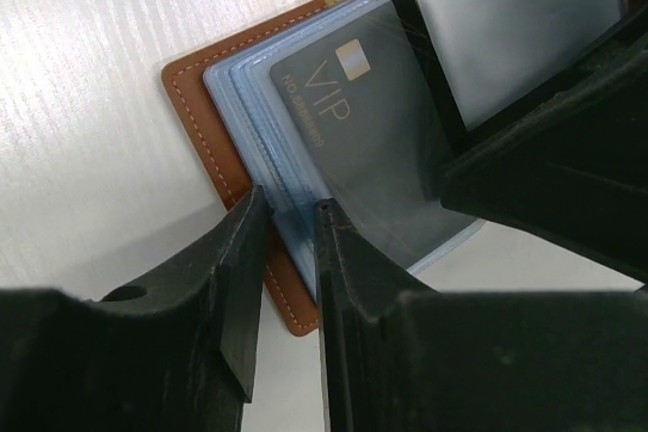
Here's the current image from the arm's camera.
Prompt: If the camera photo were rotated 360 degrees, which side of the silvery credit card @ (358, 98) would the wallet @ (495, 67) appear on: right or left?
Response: right

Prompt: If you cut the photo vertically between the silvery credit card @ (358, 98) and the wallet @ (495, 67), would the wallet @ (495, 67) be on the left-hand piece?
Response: no

